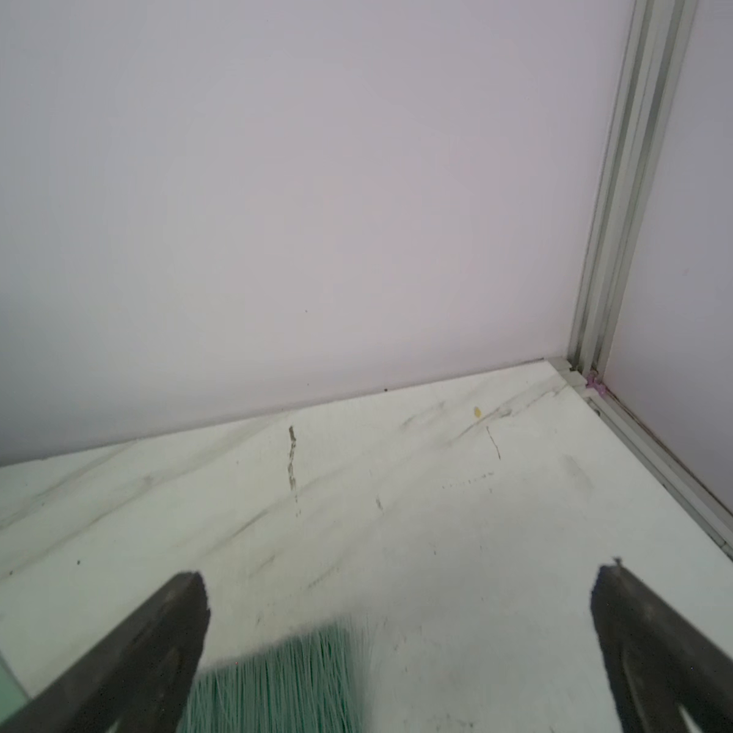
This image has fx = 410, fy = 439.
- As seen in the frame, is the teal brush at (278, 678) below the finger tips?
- yes
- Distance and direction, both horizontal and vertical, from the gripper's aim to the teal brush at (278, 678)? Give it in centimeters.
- left: 6.1cm; down: 16.1cm
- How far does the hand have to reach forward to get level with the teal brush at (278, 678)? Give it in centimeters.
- 6.5cm
